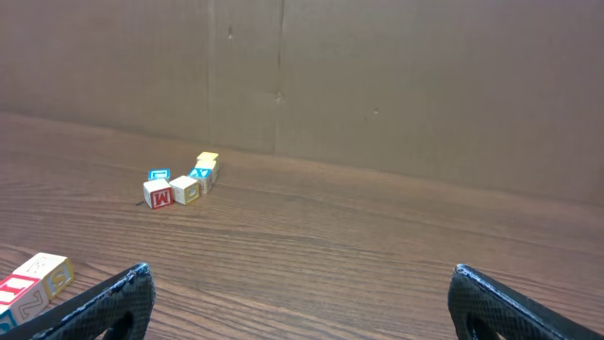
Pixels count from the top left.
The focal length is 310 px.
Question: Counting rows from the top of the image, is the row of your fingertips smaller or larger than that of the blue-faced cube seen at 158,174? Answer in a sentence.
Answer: The row number is larger for the fingertips.

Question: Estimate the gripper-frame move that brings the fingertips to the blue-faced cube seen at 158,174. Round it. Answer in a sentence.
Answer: In the end effector's own frame, reaching the blue-faced cube seen at 158,174 takes a move of 22 centimetres left, 13 centimetres down and 35 centimetres forward.

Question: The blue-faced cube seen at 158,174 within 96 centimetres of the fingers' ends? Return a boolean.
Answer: true

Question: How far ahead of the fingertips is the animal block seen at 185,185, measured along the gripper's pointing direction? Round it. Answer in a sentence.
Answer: The forward offset of the animal block seen at 185,185 from the gripper's fingertips along the tool axis is 32 centimetres.

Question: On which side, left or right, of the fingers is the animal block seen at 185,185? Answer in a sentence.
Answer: With the gripper as reference, the animal block seen at 185,185 sits to the left.

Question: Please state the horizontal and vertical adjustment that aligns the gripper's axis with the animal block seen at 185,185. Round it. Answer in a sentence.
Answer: The in-plane displacement from the gripper axis to the animal block seen at 185,185 amounts to 17 centimetres left and 14 centimetres down.

